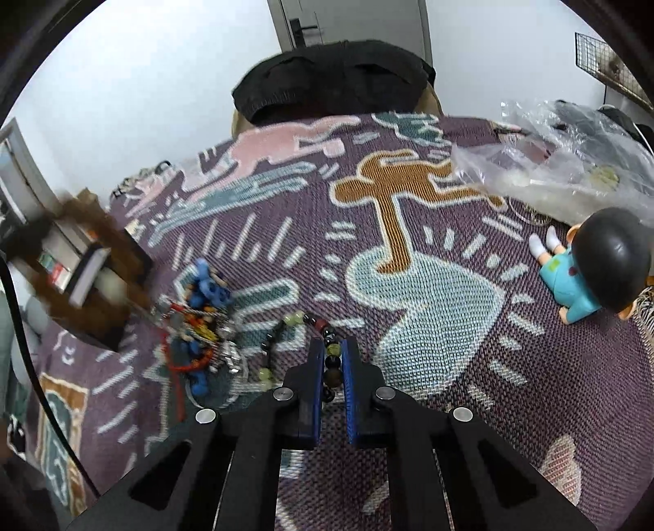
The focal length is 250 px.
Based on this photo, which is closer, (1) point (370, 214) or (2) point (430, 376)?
(2) point (430, 376)

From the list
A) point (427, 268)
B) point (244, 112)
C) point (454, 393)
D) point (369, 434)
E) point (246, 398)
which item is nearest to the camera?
point (369, 434)

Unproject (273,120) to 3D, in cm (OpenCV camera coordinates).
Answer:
(-13.4, -37.4, 49.0)

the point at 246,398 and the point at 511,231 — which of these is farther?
the point at 511,231

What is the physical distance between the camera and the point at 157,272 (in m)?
0.231

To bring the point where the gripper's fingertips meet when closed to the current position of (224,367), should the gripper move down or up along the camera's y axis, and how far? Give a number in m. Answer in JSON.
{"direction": "down", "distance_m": 0.022}

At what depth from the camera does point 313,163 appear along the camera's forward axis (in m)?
0.293

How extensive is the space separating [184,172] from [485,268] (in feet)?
1.577

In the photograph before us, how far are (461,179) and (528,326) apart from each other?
15.6 cm

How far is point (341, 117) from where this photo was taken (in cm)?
33.9

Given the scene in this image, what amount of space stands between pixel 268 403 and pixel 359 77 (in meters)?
0.613

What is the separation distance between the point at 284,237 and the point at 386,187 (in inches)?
4.42

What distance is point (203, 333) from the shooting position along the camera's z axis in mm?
153

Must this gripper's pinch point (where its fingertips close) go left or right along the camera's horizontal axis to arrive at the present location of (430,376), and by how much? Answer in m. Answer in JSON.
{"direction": "right", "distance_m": 0.055}

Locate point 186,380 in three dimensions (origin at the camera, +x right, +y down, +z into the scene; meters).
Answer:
(-0.104, 0.072, 0.150)

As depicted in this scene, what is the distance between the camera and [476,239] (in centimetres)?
17.8

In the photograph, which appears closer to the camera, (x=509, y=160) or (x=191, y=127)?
(x=509, y=160)

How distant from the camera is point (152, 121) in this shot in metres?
1.157

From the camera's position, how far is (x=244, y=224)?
0.243 meters

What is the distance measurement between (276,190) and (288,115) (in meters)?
0.363

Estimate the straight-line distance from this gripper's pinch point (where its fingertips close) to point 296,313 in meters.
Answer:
0.049

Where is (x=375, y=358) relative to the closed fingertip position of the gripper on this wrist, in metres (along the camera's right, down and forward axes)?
(0.025, 0.009, 0.012)

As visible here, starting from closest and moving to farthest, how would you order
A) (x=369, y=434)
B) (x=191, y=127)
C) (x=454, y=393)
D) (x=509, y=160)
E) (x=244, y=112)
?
1. (x=369, y=434)
2. (x=454, y=393)
3. (x=509, y=160)
4. (x=244, y=112)
5. (x=191, y=127)

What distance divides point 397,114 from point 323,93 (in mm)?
262

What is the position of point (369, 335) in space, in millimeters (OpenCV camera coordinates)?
(24, 33, 150)

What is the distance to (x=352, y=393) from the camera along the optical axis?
8.1 centimetres

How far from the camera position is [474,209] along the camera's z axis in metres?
0.198
